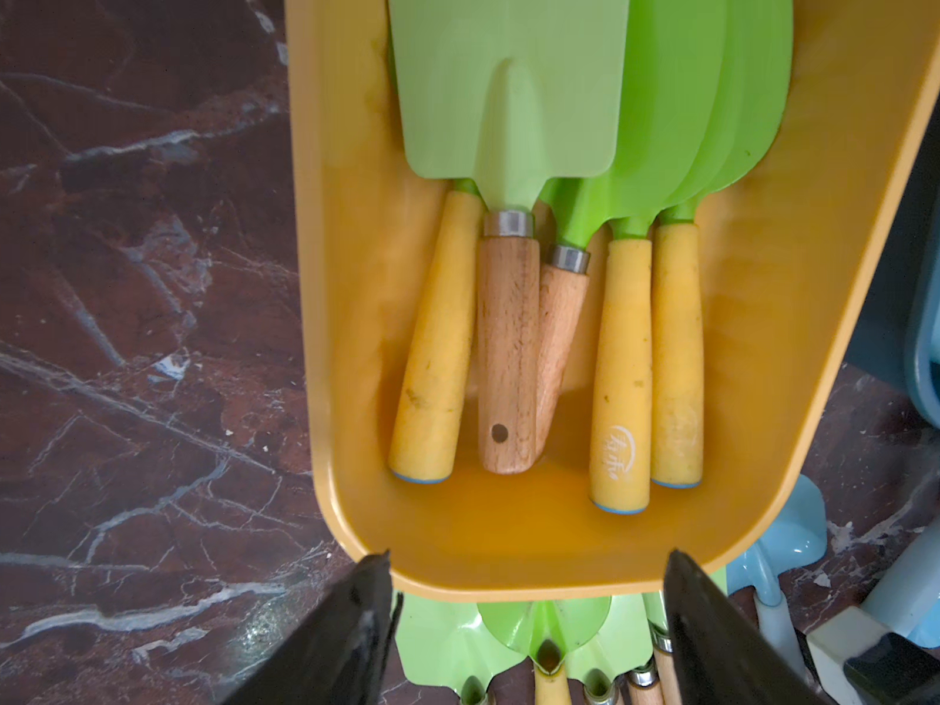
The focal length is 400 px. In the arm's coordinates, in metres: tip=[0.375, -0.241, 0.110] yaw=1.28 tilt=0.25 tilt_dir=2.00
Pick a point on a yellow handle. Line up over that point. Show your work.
Yellow handle: pixel (431, 400)
Going straight down, the gripper lands at: (499, 454)
Gap right in the picture ≈ -0.023 m
Gap up in the picture ≈ 0.018 m
Picture right, in the arm's axes = (cos(yaw), sin(yaw)) = (cos(1.28), sin(1.28)) = (0.287, 0.958)
Picture up, in the arm's axes = (-sin(yaw), cos(yaw)) = (-0.958, 0.287)
Move = gap right * picture right + gap up * picture up = -0.023 * (0.287, 0.958) + 0.018 * (-0.958, 0.287) = (-0.024, -0.017) m
Target = tip + move = (0.375, -0.241) + (-0.024, -0.017) = (0.351, -0.258) m
Length of the move = sqrt((-0.024)^2 + (-0.017)^2) = 0.029 m
Lined up already (within 0.02 m)? 0.029 >= 0.02, so no
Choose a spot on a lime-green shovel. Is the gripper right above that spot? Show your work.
Lime-green shovel: pixel (510, 69)
Going straight down, the gripper lands at: (499, 454)
Gap right in the picture ≈ 0.007 m
Gap up in the picture ≈ 0.118 m
Picture right, in the arm's axes = (cos(yaw), sin(yaw)) = (cos(1.28), sin(1.28)) = (0.287, 0.958)
Picture up, in the arm's axes = (-sin(yaw), cos(yaw)) = (-0.958, 0.287)
Move = gap right * picture right + gap up * picture up = 0.007 * (0.287, 0.958) + 0.118 * (-0.958, 0.287) = (-0.111, 0.041) m
Target = tip + move = (0.375, -0.241) + (-0.111, 0.041) = (0.264, -0.200) m
Length of the move = sqrt((-0.111)^2 + 0.041^2) = 0.118 m
Lined up (within 0.02 m)? 0.118 >= 0.02, so no
